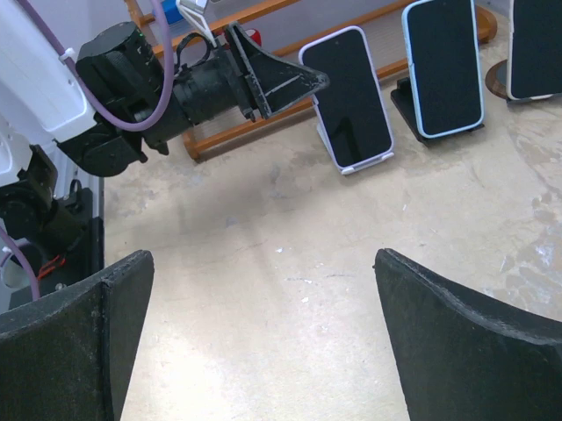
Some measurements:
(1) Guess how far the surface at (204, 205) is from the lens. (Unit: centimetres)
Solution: 52 centimetres or so.
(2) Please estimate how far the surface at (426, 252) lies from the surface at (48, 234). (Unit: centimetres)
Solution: Roughly 45 centimetres.
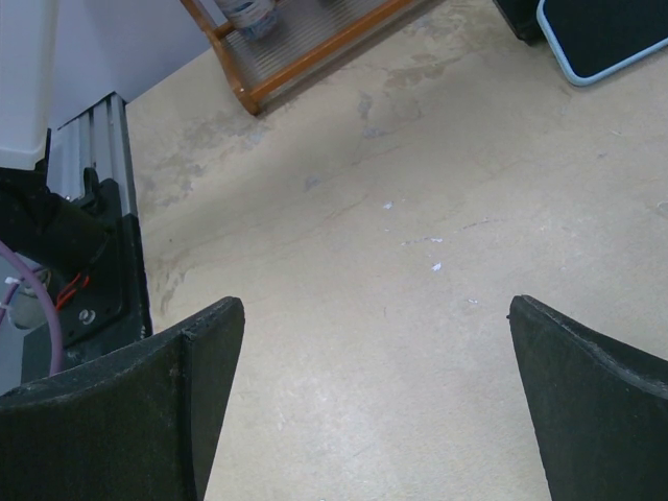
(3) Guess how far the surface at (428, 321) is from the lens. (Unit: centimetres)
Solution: 29 centimetres or so.
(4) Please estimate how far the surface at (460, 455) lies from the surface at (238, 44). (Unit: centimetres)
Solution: Roughly 51 centimetres.
